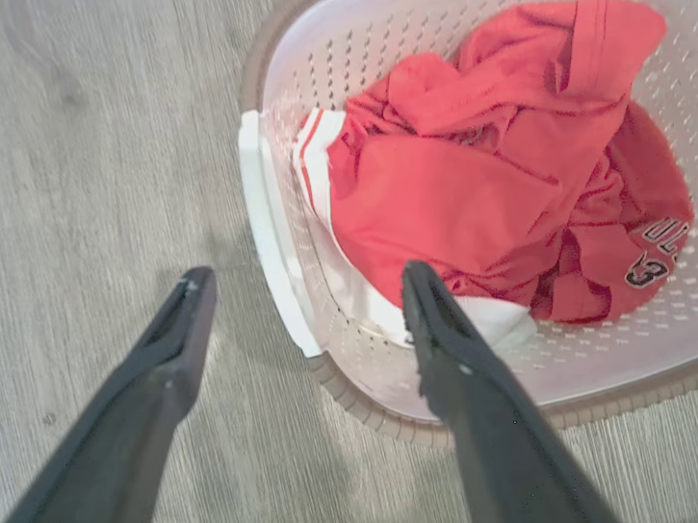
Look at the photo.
Say whether the spot at pixel (412, 228) sits closer to the lens than the spot at pixel (101, 236) does. Format: JSON
Answer:
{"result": true}
What's nearer the camera in this picture, the spot at pixel (649, 357) or the spot at pixel (75, 293)? Format: JSON
Answer:
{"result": "spot at pixel (649, 357)"}
Which one is more distant from the lens: the spot at pixel (71, 274) or the spot at pixel (609, 311)? Format: JSON
Answer:
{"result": "spot at pixel (71, 274)"}
how far away is the spot at pixel (685, 323) from the camera in this shot
Use cm. Format: JSON
Answer:
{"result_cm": 28.6}
what's the real distance the spot at pixel (649, 357) to the spot at pixel (101, 236)
Use cm. Format: JSON
Answer:
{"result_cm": 37.8}
